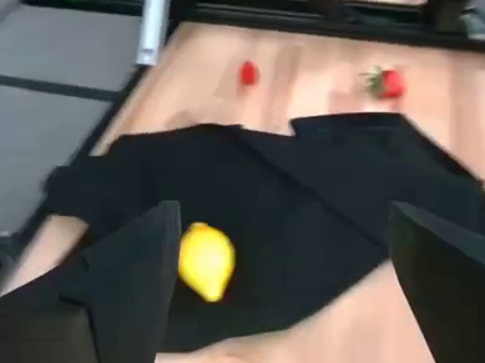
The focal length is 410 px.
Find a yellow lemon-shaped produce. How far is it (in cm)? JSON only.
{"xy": [206, 258], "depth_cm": 30.7}
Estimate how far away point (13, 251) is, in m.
0.351
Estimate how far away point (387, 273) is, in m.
0.332
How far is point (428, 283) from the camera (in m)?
0.088
